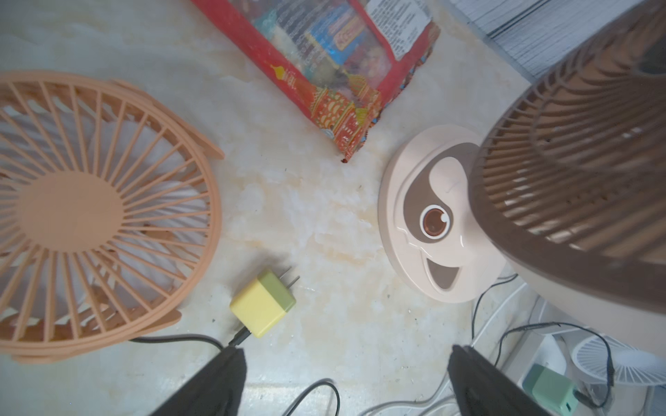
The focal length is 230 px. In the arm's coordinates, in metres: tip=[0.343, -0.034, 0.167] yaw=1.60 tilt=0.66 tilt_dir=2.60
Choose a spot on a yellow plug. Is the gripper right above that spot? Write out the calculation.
Yellow plug: at (263, 306)
Going straight down, the gripper lands at: (281, 279)
Gap right in the image: about -0.018 m
Gap up in the image: about -0.018 m
Image right, in the arm's axes = (cos(yaw), sin(yaw)) = (cos(1.60), sin(1.60)) = (-0.029, 1.000)
Image up, in the arm's axes = (-sin(yaw), cos(yaw)) = (-1.000, -0.029)
Move = gap right * image right + gap up * image up = -0.018 * (-0.029, 1.000) + (-0.018) * (-1.000, -0.029) = (0.019, -0.017) m
New position = tip + move = (0.343, -0.034) + (0.019, -0.017) = (0.362, -0.051) m
Length of the move = sqrt(0.019^2 + (-0.017)^2) = 0.025 m
Lined up (within 0.02 m)? 0.025 >= 0.02, so no
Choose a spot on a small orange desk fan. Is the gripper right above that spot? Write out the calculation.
Small orange desk fan: at (72, 216)
Going straight down, the gripper lands at: (281, 279)
Gap right in the image: about -0.133 m
Gap up in the image: about 0.051 m
Image right, in the arm's axes = (cos(yaw), sin(yaw)) = (cos(1.60), sin(1.60)) = (-0.029, 1.000)
Image up, in the arm's axes = (-sin(yaw), cos(yaw)) = (-1.000, -0.029)
Move = gap right * image right + gap up * image up = -0.133 * (-0.029, 1.000) + 0.051 * (-1.000, -0.029) = (-0.047, -0.134) m
New position = tip + move = (0.343, -0.034) + (-0.047, -0.134) = (0.296, -0.168) m
Length of the move = sqrt((-0.047)^2 + (-0.134)^2) = 0.142 m
Lined up (within 0.02 m)? 0.142 >= 0.02, so no
